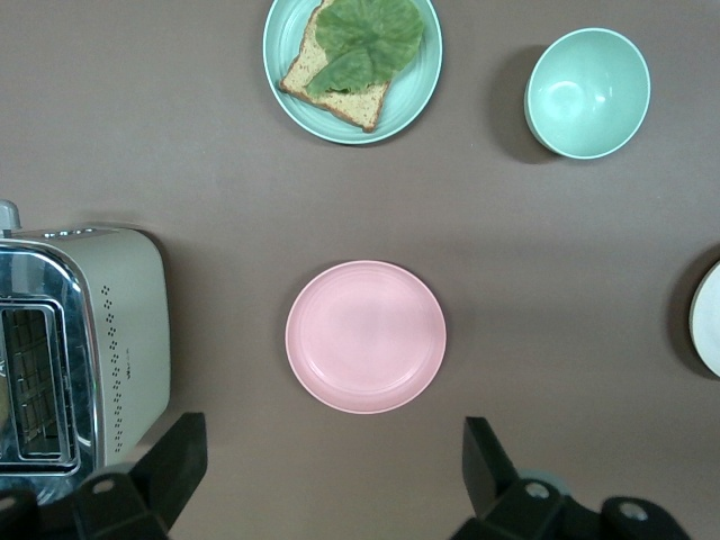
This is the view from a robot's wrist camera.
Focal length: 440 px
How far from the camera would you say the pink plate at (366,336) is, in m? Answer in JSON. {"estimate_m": 0.558}
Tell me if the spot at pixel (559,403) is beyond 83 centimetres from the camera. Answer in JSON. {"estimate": false}
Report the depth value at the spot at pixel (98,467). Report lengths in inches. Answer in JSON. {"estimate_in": 15.7}
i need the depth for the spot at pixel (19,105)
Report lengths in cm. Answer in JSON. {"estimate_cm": 50.2}
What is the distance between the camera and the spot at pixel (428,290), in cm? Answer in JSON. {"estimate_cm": 53.8}
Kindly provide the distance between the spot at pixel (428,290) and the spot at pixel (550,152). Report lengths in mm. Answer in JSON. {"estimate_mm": 226}
